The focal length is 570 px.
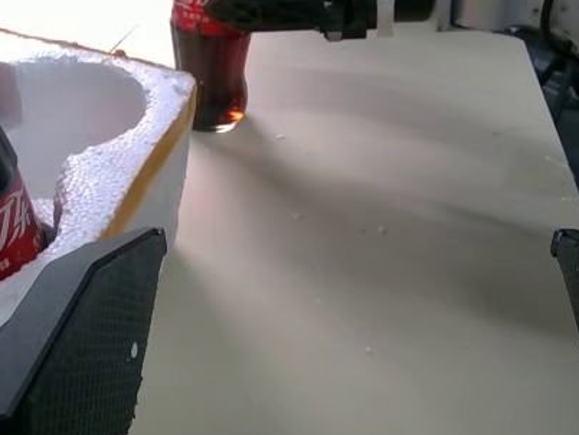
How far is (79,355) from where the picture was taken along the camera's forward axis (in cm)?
7.0

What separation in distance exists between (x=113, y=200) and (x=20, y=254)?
34 mm

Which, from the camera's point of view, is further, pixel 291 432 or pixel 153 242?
pixel 291 432

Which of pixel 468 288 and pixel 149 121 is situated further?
pixel 468 288

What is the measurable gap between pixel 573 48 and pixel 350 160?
0.16 m

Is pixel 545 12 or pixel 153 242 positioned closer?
pixel 153 242

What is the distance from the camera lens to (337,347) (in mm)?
279

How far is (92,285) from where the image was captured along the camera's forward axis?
2.95 inches

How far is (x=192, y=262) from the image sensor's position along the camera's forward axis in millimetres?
310

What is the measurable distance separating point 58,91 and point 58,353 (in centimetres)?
23.3

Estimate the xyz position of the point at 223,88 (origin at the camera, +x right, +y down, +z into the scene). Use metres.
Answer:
(-0.045, -0.090, 0.397)

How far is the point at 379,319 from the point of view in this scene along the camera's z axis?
0.30m

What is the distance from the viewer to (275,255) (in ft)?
1.06

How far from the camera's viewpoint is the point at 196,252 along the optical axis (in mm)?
316

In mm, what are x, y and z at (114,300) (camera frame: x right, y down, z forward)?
(-25, 12, 81)

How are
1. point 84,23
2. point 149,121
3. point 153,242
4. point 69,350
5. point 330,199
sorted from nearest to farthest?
1. point 69,350
2. point 153,242
3. point 149,121
4. point 330,199
5. point 84,23

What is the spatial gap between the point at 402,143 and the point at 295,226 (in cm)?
13.8

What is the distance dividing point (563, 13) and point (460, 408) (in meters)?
0.23

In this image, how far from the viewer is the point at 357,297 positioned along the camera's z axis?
30.6 centimetres

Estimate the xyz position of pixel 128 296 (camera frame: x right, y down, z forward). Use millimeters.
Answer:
(-24, 12, 86)

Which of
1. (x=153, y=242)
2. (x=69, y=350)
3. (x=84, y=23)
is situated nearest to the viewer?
(x=69, y=350)

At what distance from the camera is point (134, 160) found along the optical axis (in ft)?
0.71

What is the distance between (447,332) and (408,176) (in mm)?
138
